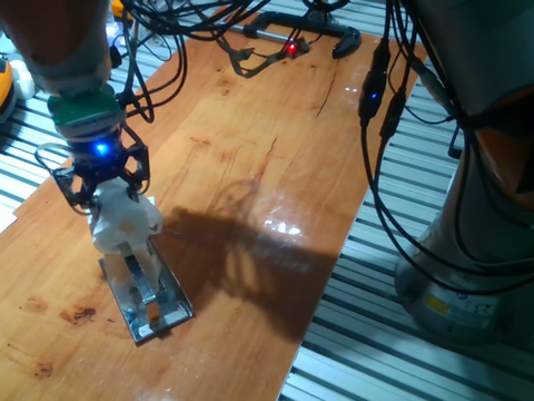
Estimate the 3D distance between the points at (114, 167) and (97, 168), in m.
0.02
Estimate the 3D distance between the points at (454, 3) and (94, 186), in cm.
54.4
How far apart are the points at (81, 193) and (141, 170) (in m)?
0.10
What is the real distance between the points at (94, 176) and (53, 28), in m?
0.25
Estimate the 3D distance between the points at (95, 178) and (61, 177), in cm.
4.7
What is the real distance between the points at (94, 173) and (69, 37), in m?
0.23
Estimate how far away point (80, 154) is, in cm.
71.4
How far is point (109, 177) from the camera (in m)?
0.78
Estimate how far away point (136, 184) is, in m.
0.81
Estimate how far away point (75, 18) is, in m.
0.56
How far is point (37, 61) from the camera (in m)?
0.60
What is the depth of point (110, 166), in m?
0.76
